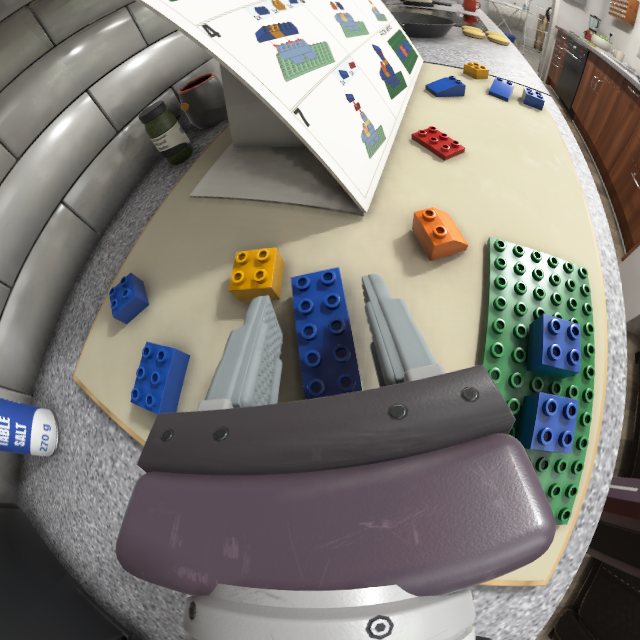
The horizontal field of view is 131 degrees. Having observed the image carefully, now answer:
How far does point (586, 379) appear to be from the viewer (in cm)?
12.6

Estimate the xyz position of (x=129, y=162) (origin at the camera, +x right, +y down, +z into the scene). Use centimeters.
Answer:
(-27.7, -22.9, 29.6)

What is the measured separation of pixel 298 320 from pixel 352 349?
3.7cm

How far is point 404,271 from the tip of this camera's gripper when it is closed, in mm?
72

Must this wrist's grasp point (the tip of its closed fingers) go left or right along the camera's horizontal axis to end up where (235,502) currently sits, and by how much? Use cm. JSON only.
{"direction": "left", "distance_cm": 1.7}

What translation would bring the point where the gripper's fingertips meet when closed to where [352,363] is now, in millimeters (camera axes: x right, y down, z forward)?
(18, 31, -3)

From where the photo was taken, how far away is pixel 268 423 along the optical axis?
0.210ft

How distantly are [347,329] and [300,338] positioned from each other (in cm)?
2.7

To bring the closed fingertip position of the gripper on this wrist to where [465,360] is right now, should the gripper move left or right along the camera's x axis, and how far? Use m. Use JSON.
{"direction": "right", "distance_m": 0.090}

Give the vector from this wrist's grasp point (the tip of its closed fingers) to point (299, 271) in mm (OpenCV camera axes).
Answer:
(-15, -28, 47)

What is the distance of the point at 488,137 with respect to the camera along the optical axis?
227 millimetres

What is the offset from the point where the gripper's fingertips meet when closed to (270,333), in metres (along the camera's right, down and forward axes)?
(-0.024, 0.014, -0.017)

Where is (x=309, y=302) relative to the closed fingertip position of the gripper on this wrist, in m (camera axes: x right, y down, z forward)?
(-0.006, -0.003, 0.010)

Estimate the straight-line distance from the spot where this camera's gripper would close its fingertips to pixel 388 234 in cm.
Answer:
8.9

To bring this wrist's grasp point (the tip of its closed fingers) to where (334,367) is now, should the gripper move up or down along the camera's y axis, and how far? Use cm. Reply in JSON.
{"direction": "down", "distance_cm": 3.3}

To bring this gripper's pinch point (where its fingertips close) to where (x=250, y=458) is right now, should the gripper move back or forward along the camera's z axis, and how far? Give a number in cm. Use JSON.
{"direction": "back", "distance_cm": 9.7}

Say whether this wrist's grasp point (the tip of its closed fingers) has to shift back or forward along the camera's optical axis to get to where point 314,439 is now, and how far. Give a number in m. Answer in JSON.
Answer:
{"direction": "back", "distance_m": 0.096}

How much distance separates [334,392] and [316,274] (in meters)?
0.074

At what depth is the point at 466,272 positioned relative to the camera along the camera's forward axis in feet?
0.580

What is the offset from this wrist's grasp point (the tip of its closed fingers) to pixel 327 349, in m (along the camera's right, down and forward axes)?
(0.004, 0.023, 0.002)
